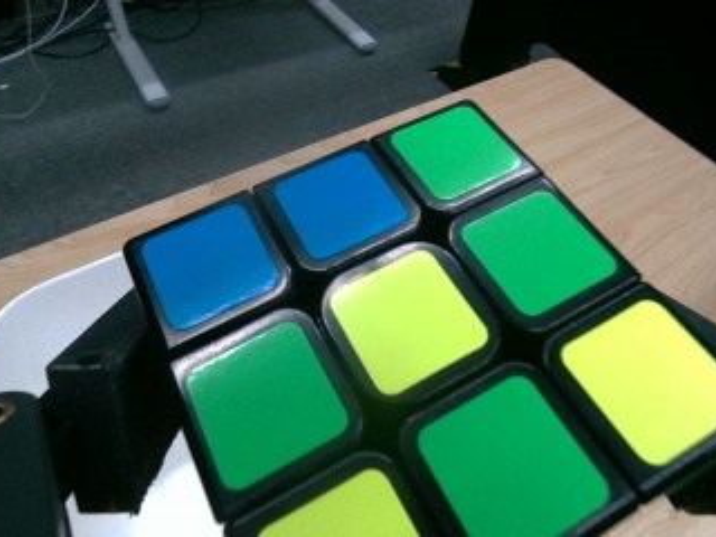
How far back is the surface at (316,39) relative to the surface at (92,271), as seen by the camera? I need it in metres.
1.60
what is distance of the surface at (291,242) to the camera
I need it in metres.
0.06
Which of the surface at (74,124) and the surface at (99,39) is at the greater distance from the camera?
surface at (99,39)
Guess how far the surface at (57,166) is from the lens. I need it in metres.
1.31
The surface at (332,86) — depth? I need it in metres.
1.64
Find the real distance, not the image one, between the surface at (332,86) and the surface at (74,124). I need it in metres.
0.82
